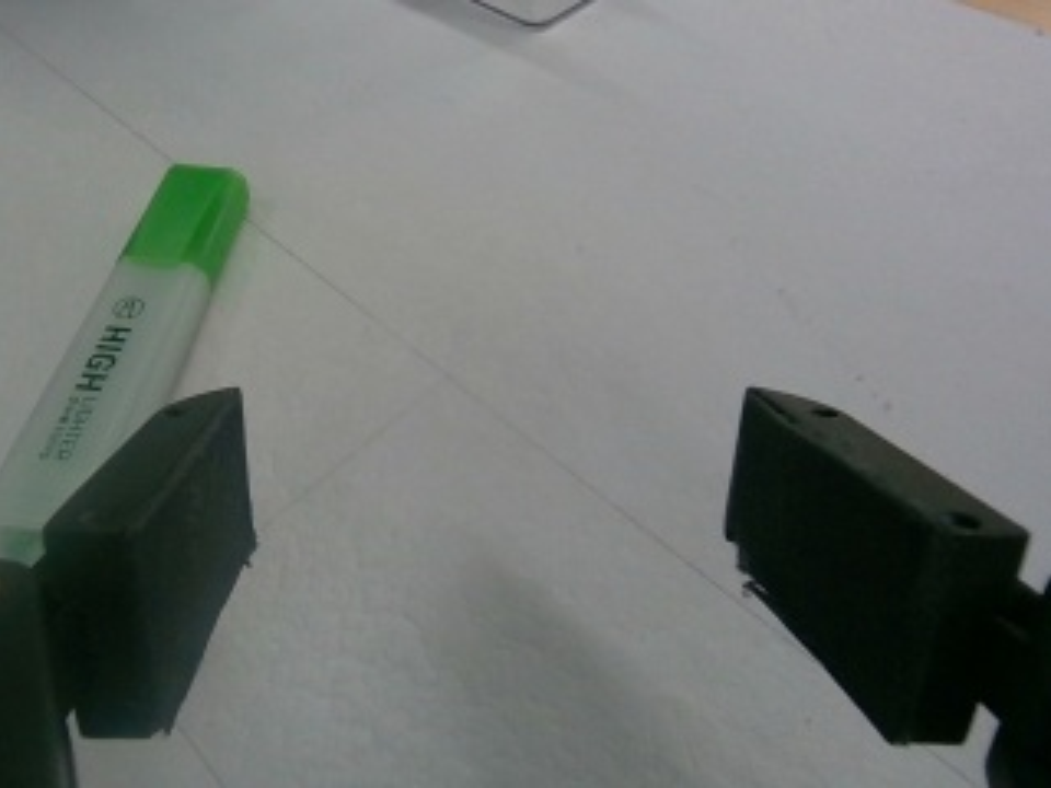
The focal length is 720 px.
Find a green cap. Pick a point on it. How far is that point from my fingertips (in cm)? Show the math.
Where the fingertips would meet: at (482, 434), depth ≈ 11.2 cm
Green cap: at (192, 221), depth ≈ 18.6 cm
Ahead = object depth − fingertip depth = 18.6 − 11.2 = 7.4 cm
Right of the fingertips ≈ -7.0 cm
Down from the fingertips ≈ -5.1 cm
Total distance = √(ahead² + right² + down²) = √(7.4² + (-7.0)² + (-5.1)²) = 11.4 cm
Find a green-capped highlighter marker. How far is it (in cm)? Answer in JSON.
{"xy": [110, 385], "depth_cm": 15.4}
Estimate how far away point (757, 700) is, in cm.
13.5
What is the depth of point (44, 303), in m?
0.188
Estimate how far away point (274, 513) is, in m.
0.155
